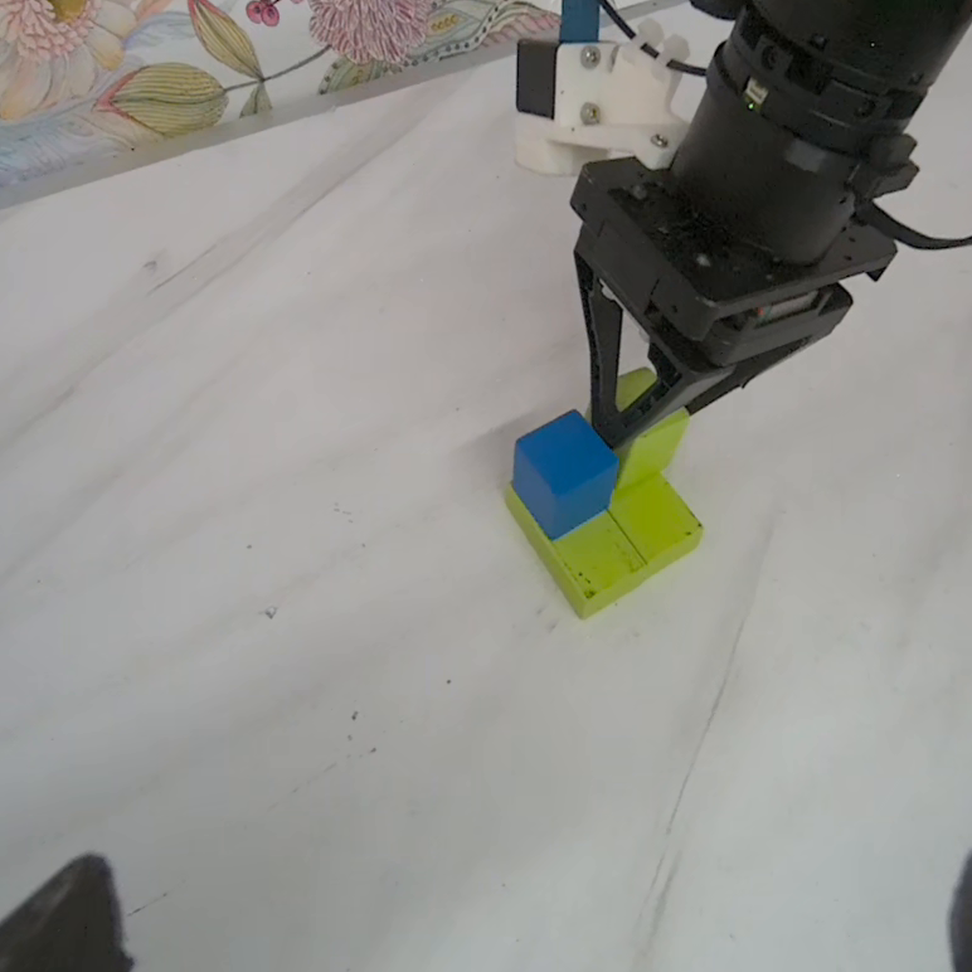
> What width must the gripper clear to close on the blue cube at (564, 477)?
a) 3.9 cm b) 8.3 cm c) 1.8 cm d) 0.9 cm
a
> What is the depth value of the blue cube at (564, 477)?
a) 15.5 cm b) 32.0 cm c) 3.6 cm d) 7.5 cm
b
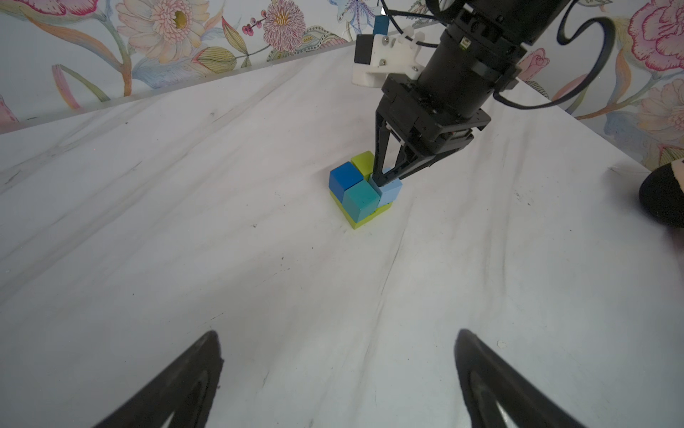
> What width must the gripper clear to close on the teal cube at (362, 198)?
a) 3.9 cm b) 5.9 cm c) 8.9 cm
a
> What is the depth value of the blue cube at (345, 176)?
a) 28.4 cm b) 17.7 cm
a
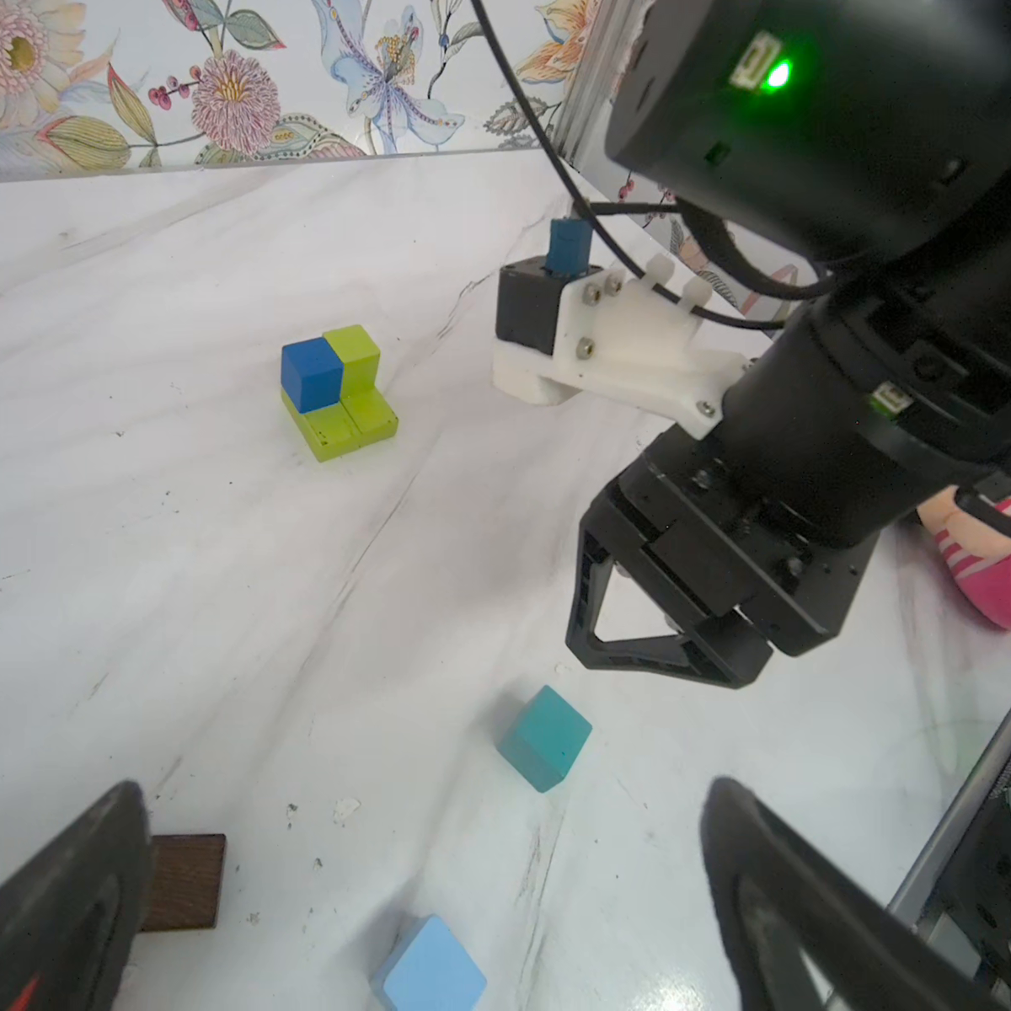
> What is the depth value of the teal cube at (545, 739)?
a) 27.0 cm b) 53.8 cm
a
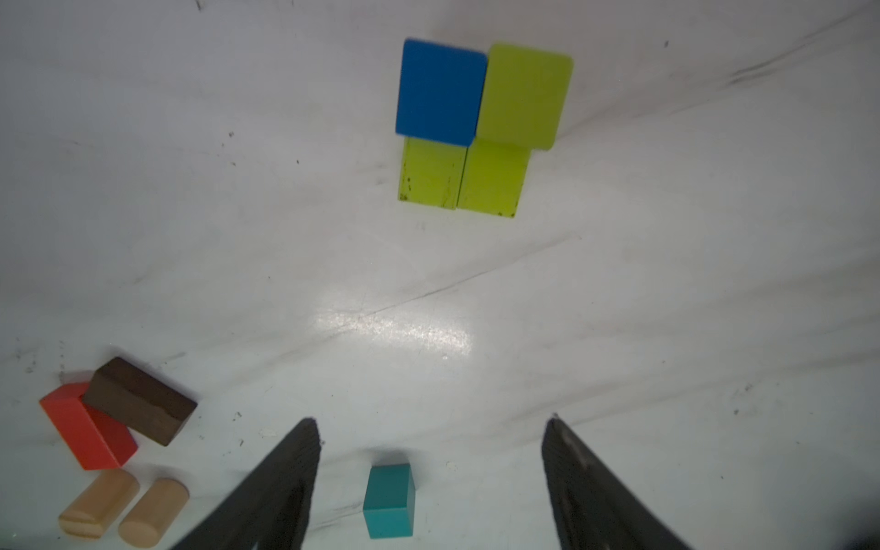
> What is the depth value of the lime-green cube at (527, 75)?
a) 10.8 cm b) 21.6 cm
a
